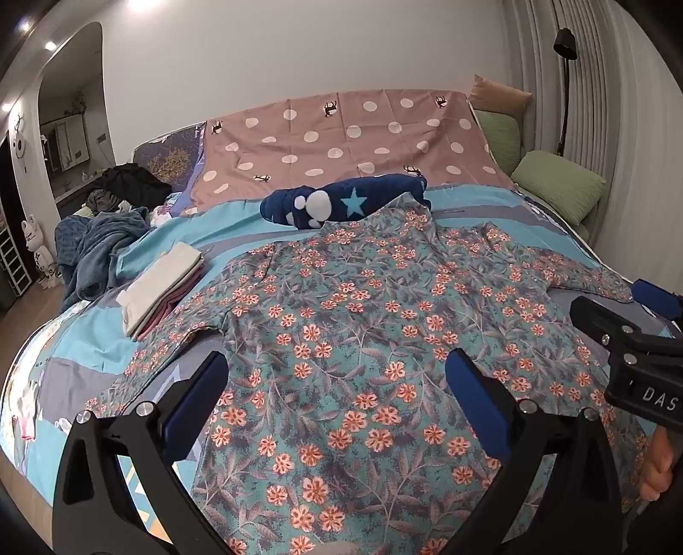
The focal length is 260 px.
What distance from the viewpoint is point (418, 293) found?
0.317 meters

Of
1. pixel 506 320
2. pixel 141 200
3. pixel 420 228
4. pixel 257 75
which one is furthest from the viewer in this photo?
pixel 257 75

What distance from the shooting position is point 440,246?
404 millimetres

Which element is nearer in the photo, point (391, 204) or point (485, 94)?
point (391, 204)

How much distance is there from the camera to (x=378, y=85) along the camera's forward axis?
1113mm

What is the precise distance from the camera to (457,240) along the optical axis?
1.351 ft

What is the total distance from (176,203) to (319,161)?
2.077ft

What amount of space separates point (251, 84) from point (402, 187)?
3.938ft

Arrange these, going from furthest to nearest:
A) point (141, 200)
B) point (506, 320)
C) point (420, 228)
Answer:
point (141, 200) → point (420, 228) → point (506, 320)

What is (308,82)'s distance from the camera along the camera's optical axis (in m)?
1.089

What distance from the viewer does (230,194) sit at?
0.900m

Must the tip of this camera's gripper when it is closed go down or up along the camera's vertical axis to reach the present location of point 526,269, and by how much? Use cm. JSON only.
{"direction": "up", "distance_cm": 4.7}

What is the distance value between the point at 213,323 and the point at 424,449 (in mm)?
255

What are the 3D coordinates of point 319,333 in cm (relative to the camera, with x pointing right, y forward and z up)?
(-2.0, 27.1, -5.9)

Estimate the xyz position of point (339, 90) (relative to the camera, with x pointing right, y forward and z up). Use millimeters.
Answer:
(7, 1120, 974)

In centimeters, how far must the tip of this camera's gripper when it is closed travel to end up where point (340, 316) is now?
15.6

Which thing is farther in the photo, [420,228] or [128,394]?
[420,228]

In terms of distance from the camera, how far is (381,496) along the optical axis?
0.133 meters

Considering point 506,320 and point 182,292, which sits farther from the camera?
point 182,292

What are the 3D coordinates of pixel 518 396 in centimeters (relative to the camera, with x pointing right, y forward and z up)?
(16.4, 18.0, -10.9)

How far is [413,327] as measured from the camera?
0.274m

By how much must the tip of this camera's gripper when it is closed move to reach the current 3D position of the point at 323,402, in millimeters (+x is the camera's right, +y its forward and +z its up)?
(-12, 78, -73)

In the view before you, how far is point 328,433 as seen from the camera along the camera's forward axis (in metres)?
0.183

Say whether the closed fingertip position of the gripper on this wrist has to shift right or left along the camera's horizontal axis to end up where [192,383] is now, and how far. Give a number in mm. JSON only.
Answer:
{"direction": "left", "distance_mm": 52}

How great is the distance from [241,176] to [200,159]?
347 mm

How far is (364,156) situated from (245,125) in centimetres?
63.6

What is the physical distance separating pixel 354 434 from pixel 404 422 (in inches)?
1.62
